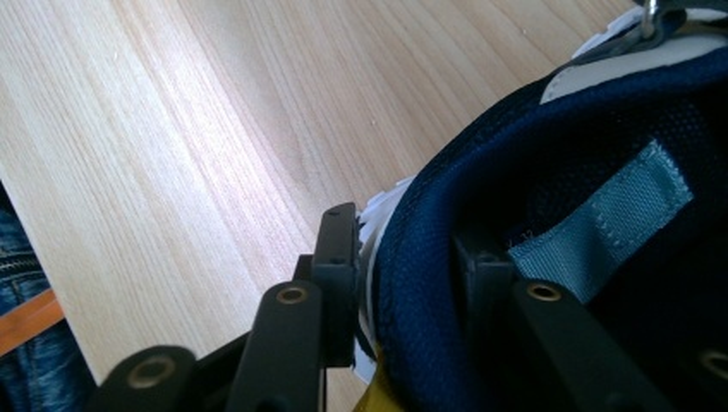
further back: pixel (x=299, y=296) or pixel (x=47, y=86) ... pixel (x=47, y=86)
depth reading for pixel (x=471, y=119) ... 0.157 m
pixel (x=170, y=215) range from camera ... 0.164 m
